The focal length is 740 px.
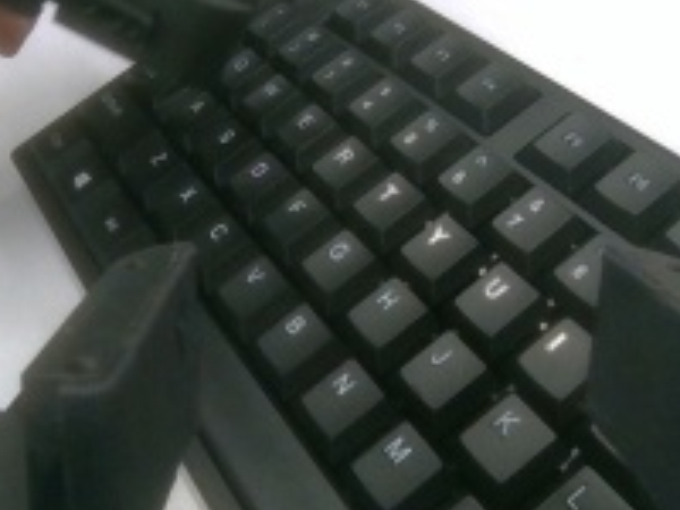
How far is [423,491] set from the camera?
0.139 metres

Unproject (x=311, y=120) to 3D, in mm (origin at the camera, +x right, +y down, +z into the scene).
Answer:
(-8, -37, 202)

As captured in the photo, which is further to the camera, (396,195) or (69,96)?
(69,96)

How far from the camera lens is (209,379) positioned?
169 millimetres

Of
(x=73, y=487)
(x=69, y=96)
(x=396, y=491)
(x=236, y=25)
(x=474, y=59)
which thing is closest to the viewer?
(x=73, y=487)

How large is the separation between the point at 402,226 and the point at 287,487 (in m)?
0.065

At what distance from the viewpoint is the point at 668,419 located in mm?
83

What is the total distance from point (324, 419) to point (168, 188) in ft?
0.285

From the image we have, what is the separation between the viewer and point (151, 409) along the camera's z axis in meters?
0.079

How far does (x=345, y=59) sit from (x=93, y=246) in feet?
0.290

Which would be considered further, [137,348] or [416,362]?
[416,362]

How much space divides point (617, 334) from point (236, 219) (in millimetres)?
124

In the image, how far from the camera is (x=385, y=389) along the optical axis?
158mm

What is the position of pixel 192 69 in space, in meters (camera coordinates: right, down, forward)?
(-0.036, -0.045, 0.178)

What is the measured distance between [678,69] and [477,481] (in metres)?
0.136

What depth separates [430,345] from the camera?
15.8 cm

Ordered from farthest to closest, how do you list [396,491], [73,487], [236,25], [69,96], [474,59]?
[69,96], [474,59], [236,25], [396,491], [73,487]

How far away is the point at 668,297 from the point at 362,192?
0.110m

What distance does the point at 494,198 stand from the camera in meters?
0.172

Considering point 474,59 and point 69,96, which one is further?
point 69,96

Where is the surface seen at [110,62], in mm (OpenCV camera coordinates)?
(-88, -73, 280)

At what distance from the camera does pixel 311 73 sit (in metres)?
0.216

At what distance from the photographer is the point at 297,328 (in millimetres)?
166
